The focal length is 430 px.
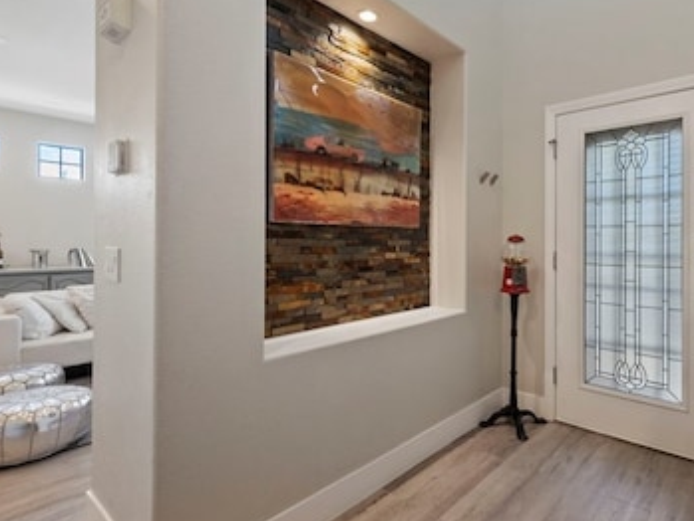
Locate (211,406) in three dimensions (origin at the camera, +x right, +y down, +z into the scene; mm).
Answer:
(-442, 526, 1713)

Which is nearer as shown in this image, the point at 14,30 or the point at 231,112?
the point at 231,112

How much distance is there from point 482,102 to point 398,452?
2.33 metres

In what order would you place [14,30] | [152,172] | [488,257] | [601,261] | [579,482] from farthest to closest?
[14,30] > [488,257] > [601,261] > [579,482] > [152,172]

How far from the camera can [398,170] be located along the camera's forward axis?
106 inches

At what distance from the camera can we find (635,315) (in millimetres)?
2340

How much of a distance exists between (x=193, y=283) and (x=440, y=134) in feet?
6.38

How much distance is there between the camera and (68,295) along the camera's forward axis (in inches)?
203

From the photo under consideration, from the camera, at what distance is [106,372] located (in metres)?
2.03

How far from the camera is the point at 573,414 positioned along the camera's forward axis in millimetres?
2634

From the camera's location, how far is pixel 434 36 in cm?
255

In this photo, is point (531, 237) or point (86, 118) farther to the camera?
point (86, 118)

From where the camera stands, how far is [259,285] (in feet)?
6.00

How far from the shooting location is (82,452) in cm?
309

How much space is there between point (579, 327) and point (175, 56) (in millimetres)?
2611

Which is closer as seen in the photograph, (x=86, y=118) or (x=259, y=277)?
(x=259, y=277)

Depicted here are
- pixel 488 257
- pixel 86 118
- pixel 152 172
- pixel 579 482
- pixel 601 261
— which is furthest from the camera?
pixel 86 118

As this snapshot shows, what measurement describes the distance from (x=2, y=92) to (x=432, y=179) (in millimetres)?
5580

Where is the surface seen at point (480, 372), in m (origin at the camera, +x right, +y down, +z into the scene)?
(0.98, 0.78, 2.86)

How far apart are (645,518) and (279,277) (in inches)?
81.3

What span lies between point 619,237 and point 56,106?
6959 millimetres

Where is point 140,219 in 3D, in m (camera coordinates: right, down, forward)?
(-0.67, -0.15, 1.70)

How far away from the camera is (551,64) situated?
2.70 m
